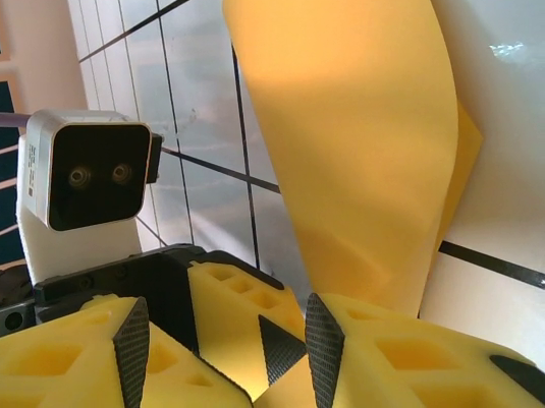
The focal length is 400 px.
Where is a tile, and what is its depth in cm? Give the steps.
Location: (197, 42)
Edge pixels: (192, 0), (212, 162)
Apparent size = sqrt((212 - 192)**2 + (162 - 0)**2) = 163 px
Physical size ~ 9.4 cm
Distance = focal length * physical size / apparent size = 400 * 9.4 / 163 = 23.1 cm
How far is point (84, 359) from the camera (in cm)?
6.4
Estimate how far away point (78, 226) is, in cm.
15.3
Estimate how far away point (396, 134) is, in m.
0.11
